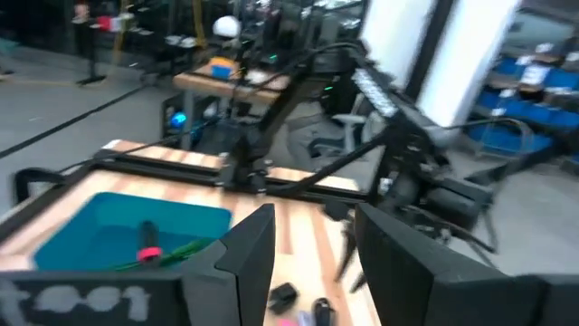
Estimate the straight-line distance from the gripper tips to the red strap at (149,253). 44.2 cm
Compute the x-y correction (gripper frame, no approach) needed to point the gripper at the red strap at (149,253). 23.7 cm left, 23.3 cm down
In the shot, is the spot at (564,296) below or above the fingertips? below
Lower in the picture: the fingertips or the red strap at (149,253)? the red strap at (149,253)
